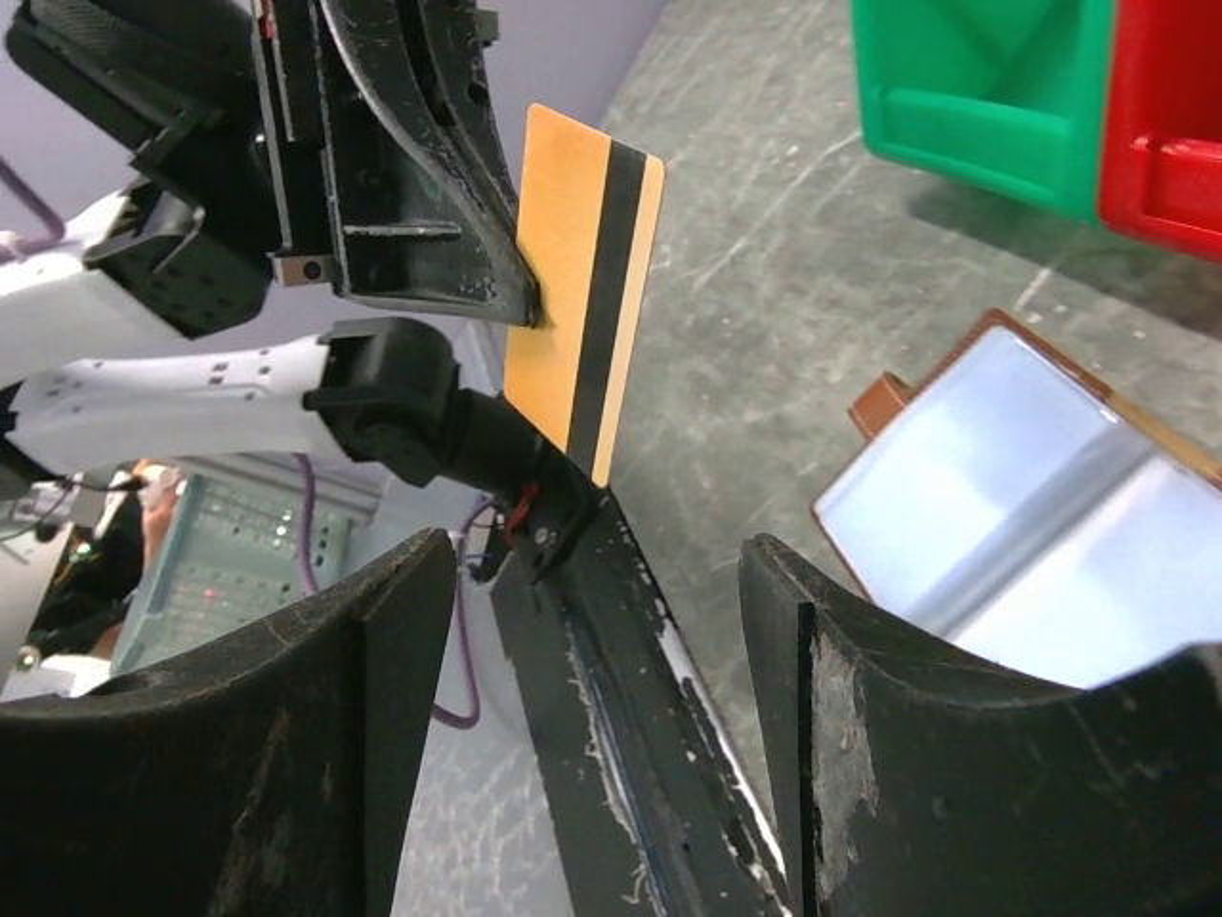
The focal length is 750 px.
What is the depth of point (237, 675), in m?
0.079
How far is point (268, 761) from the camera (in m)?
0.073
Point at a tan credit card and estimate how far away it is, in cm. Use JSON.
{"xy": [592, 190], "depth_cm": 17.4}
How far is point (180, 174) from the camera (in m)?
0.289
